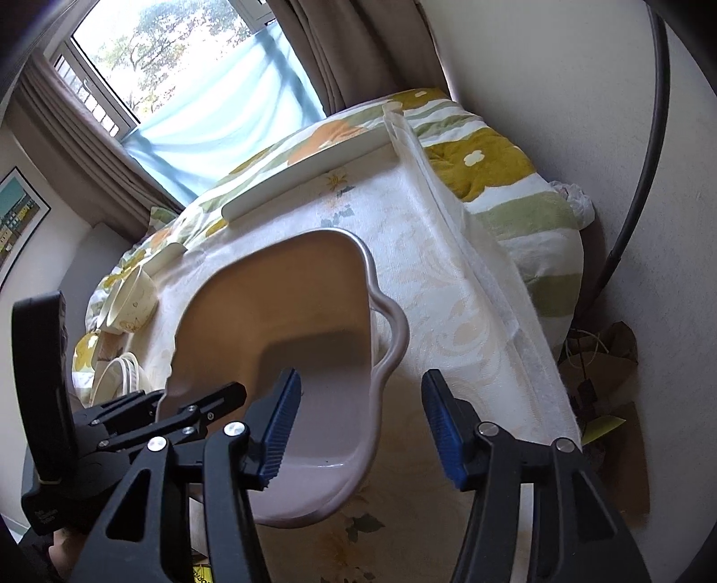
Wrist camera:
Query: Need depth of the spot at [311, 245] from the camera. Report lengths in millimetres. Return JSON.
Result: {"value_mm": 149}
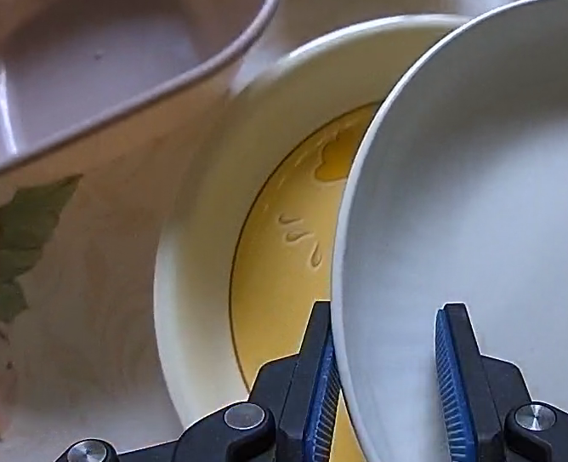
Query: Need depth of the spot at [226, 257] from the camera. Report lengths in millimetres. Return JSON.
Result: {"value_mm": 163}
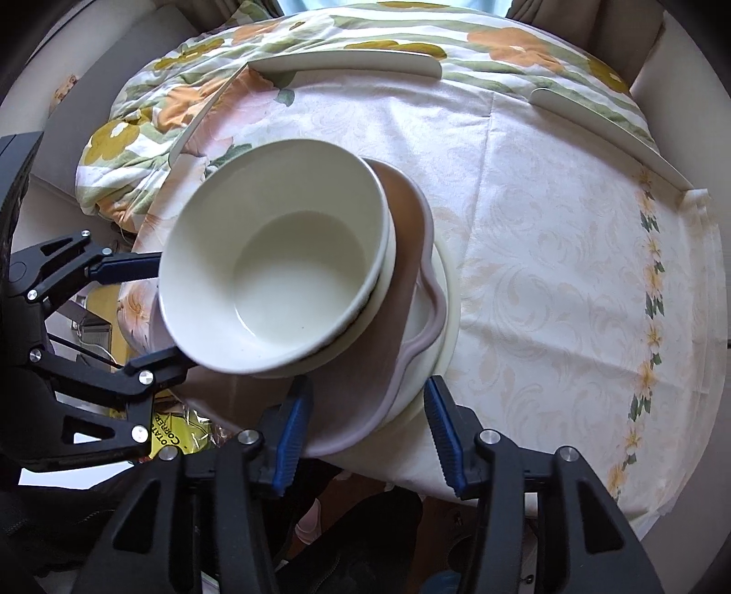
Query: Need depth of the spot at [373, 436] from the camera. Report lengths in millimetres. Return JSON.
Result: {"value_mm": 173}
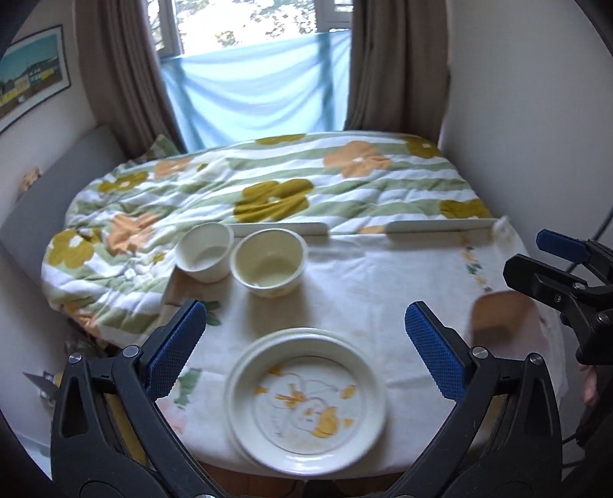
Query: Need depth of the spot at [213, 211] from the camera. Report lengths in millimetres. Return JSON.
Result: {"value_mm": 750}
